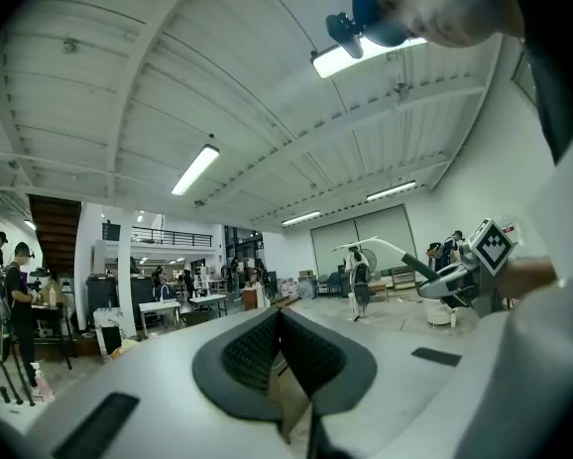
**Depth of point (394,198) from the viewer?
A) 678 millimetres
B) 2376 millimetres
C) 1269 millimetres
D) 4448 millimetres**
D

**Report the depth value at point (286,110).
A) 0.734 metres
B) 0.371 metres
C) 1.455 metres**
C

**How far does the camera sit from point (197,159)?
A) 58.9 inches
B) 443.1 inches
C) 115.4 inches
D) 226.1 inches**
A

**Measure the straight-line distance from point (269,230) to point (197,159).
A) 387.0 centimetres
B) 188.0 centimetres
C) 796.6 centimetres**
A

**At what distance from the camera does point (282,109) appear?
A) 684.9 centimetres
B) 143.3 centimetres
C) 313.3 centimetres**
B

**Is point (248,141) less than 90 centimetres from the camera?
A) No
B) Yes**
A

